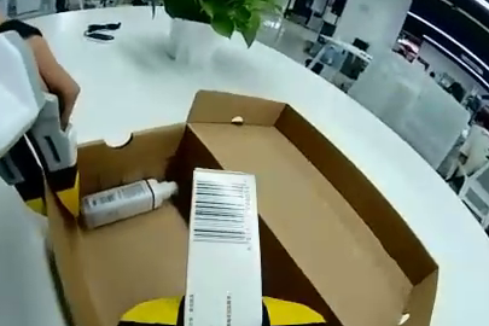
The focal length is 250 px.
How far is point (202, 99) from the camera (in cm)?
26.1
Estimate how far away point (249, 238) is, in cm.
9.7
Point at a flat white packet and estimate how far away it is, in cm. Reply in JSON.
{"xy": [225, 301], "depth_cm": 8.4}
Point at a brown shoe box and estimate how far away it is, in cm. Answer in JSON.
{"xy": [314, 216], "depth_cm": 23.1}
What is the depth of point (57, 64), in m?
0.158
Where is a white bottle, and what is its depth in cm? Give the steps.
Position in the image: (123, 202)
Edges: (124, 185), (133, 215)
Apparent span = sqrt((133 - 124)^2 + (215 - 185)^2) = 31 px
True span: about 3.4 cm
Distance from the camera = focal length * true span / apparent span = 250 * 3.4 / 31 = 27.4 cm
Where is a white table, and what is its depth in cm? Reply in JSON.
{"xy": [133, 71], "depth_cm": 54.6}
